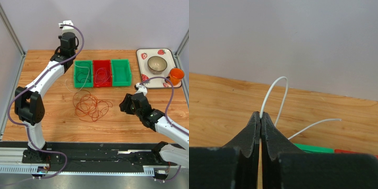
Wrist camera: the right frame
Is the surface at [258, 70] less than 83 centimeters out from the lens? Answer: yep
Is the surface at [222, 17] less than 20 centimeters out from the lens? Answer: nope
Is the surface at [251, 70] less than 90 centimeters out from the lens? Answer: yep
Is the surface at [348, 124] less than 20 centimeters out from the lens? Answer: nope
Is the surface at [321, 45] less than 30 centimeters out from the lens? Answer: nope
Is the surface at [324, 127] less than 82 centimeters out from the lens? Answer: yep
